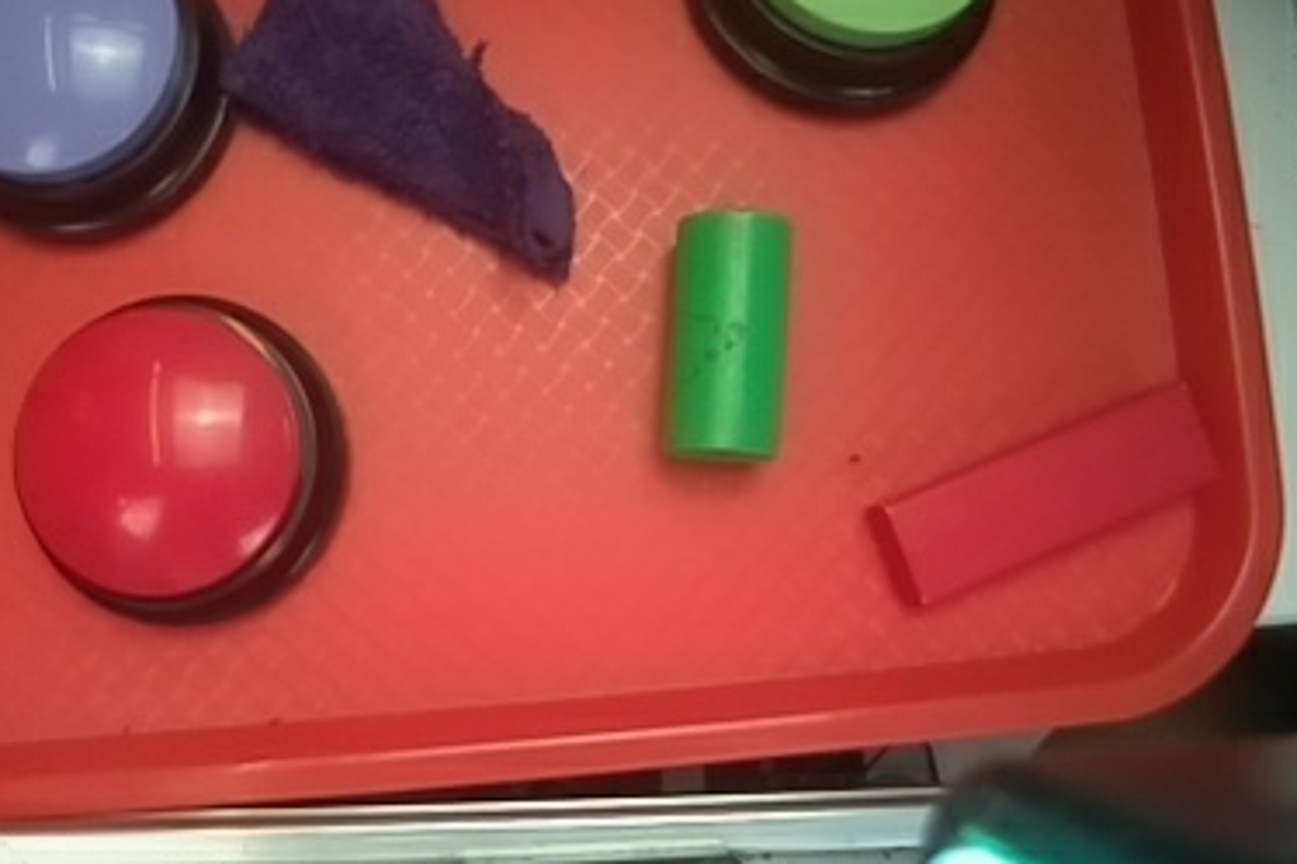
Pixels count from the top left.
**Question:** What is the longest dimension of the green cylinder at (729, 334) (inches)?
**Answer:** Around 2.4 inches

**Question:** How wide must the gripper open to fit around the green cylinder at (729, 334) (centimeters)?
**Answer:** Around 3.0 centimeters

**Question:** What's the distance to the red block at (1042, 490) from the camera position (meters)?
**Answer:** Around 0.300 meters

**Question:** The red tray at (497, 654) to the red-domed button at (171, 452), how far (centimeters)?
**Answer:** Around 9.8 centimeters

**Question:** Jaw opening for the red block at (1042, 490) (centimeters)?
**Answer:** Around 2.9 centimeters

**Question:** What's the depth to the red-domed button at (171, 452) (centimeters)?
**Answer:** Around 27.5 centimeters

